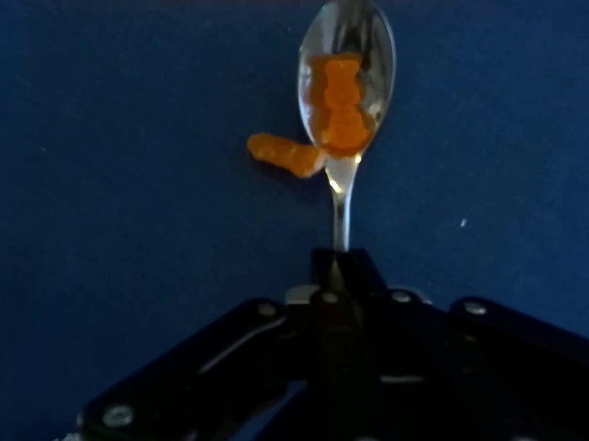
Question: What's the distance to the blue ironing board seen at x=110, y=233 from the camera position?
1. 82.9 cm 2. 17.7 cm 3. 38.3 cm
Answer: 2.

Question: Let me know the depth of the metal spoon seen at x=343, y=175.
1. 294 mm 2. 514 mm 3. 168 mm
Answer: 3.

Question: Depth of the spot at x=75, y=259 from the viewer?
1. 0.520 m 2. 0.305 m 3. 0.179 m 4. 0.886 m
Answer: 3.

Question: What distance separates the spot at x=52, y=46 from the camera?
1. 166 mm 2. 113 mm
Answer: 1.

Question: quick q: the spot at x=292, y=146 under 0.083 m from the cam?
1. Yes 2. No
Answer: 2.

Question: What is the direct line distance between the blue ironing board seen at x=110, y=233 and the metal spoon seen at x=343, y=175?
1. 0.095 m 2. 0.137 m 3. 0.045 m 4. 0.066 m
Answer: 1.

